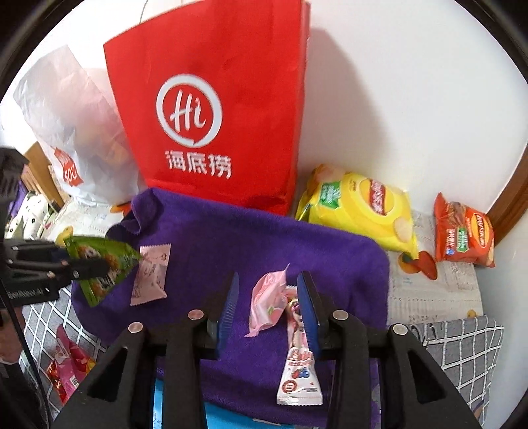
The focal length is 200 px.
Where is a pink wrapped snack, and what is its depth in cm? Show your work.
Position in the image: (266, 302)
Opposite edges: (252, 290), (283, 312)
Span in the image = √((283 − 252)² + (312 − 290)²) = 38 px
True span ≈ 3.4 cm
Distance from the camera = focal length × true span ÷ span in the image = 200 × 3.4 ÷ 38 = 17.9 cm
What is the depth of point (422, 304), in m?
0.20
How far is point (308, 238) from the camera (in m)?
0.24
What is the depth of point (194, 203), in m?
0.26
